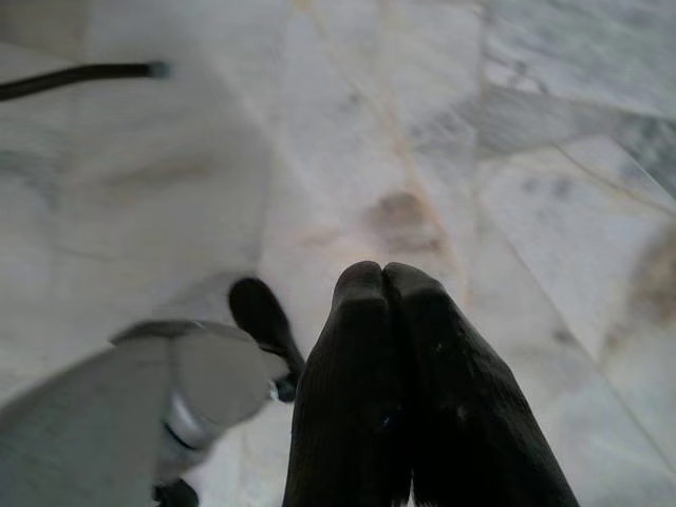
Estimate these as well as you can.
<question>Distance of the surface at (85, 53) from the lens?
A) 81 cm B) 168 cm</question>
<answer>A</answer>
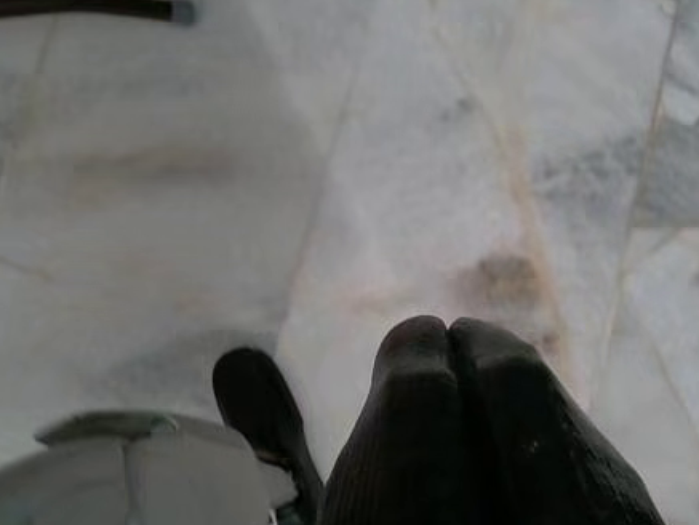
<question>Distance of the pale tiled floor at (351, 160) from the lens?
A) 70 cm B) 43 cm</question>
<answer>A</answer>
